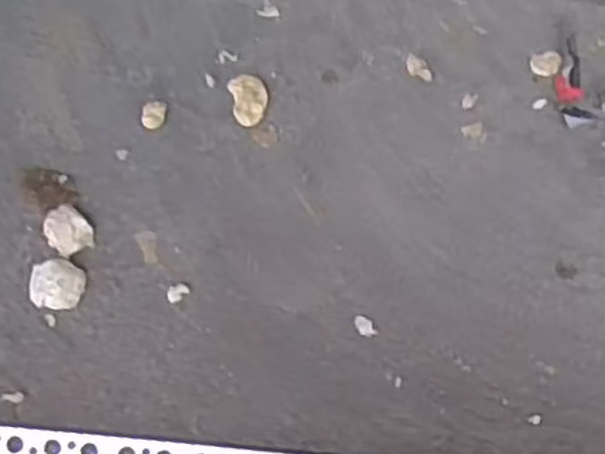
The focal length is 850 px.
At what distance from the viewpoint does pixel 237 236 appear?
0.491 meters

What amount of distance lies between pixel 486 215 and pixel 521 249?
29mm

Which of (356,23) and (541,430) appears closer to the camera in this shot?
(541,430)

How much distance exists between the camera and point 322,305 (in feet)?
1.573

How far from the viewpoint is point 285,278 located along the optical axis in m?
0.484

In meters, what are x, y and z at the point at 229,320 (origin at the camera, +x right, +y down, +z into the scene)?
(-0.041, 0.053, 0.478)

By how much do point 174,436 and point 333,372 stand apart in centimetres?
9.2

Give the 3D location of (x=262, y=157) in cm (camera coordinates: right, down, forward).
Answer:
(-2.4, -4.1, 50.4)

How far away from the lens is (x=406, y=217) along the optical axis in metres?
0.495

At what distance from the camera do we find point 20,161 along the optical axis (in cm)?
49.6

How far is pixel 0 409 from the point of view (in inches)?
17.95

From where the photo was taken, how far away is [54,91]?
50.8 centimetres

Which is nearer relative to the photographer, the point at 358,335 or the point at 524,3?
the point at 358,335

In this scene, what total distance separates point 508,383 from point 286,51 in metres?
0.238

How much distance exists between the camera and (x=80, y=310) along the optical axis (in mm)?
474

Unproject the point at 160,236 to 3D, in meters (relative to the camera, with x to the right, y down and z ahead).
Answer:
(-0.081, 0.006, 0.488)

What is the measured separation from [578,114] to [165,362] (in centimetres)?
28.5

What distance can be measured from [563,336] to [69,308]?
0.909 feet

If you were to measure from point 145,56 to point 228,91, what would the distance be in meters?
0.056

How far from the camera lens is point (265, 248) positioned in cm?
48.9
